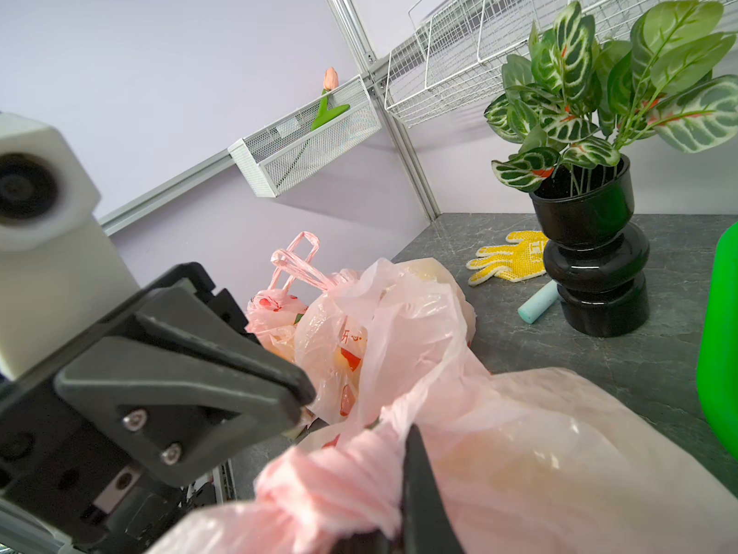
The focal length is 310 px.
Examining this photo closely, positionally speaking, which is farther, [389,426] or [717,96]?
[717,96]

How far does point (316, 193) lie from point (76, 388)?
2.251 feet

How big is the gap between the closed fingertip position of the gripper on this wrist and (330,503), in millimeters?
31

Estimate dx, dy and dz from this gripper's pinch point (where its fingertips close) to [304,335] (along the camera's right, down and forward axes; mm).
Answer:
(-93, 25, 330)

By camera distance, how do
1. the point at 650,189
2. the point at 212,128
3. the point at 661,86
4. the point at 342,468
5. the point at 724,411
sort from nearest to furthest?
the point at 342,468
the point at 724,411
the point at 661,86
the point at 650,189
the point at 212,128

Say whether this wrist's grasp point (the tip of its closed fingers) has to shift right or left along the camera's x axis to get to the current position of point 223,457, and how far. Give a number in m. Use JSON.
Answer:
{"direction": "left", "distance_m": 0.060}

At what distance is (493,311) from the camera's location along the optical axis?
1.561ft

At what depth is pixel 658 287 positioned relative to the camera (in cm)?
36.1

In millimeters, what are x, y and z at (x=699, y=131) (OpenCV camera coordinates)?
(236, -96, 200)

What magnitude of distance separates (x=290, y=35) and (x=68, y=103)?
405 millimetres

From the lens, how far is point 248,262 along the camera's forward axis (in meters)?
0.695

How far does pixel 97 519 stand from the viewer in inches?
5.27

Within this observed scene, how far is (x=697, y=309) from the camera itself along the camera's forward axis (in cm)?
31.8

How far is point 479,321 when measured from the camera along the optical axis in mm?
478

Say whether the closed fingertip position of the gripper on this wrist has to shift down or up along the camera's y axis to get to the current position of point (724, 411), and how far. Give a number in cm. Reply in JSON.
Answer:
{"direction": "down", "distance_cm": 3.0}

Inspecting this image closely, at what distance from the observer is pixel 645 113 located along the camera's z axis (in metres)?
0.221

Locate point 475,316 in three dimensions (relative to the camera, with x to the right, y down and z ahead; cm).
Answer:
(16.6, 5.7, 46.8)

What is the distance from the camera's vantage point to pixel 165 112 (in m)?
0.575

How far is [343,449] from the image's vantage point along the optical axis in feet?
0.265

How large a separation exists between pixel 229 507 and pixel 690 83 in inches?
13.13

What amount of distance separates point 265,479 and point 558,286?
399 millimetres

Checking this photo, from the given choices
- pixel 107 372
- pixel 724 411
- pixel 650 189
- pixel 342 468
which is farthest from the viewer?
pixel 650 189

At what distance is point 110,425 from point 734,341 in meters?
0.362

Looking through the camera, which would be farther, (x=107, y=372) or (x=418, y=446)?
(x=107, y=372)

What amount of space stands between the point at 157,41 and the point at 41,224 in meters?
0.642

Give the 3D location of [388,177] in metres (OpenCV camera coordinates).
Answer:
(0.056, -0.254, 0.844)

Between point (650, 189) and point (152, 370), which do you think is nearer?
point (152, 370)
